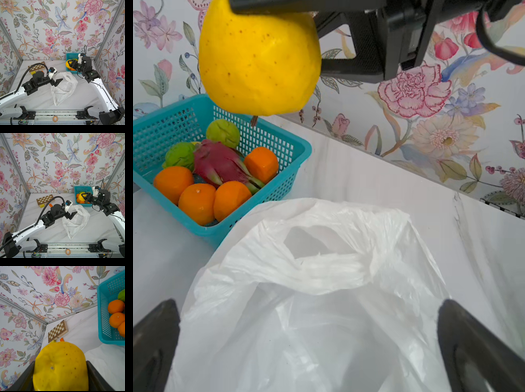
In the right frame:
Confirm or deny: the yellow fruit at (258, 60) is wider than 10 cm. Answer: no
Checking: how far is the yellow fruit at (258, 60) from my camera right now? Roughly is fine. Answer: 14 cm
